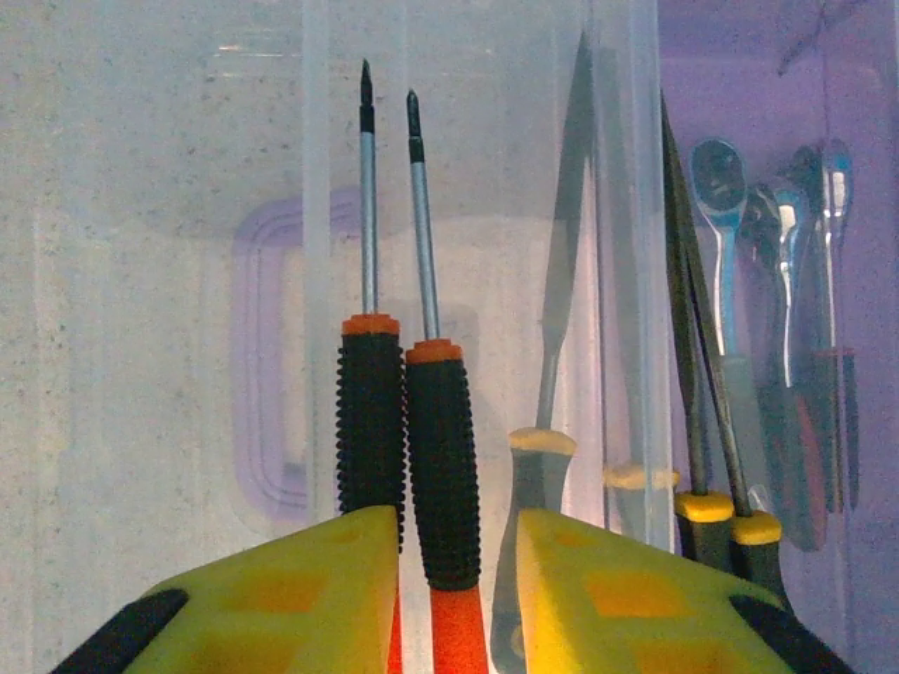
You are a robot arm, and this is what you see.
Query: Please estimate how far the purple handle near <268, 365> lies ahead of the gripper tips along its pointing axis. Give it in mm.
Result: 118 mm
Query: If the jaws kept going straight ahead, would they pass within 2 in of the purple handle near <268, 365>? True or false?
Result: false
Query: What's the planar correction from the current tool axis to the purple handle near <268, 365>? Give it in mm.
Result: left: 75 mm; down: 36 mm
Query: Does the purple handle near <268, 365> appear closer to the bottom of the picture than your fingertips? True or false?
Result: false
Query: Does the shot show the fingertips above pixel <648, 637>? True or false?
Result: true
